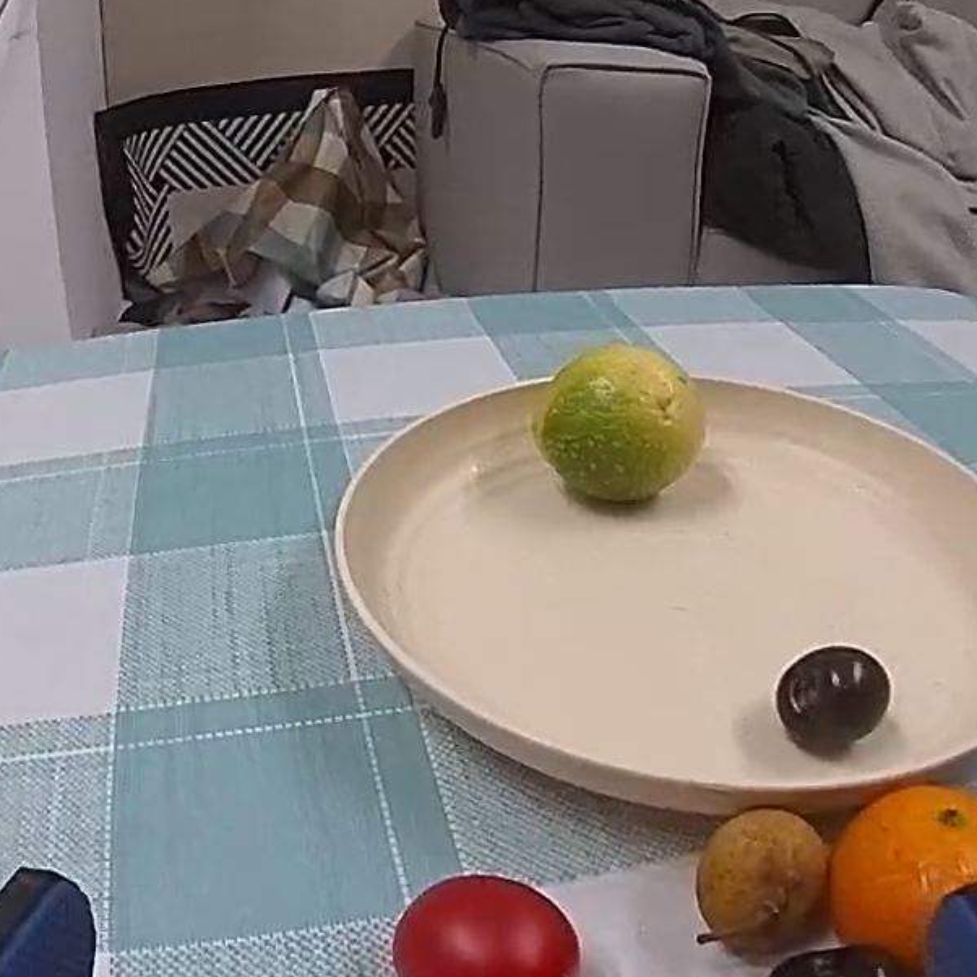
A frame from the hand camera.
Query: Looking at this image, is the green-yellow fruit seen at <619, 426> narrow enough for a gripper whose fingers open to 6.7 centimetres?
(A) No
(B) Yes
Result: (B)
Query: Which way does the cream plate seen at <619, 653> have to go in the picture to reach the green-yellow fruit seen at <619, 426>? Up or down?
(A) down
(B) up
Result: (B)
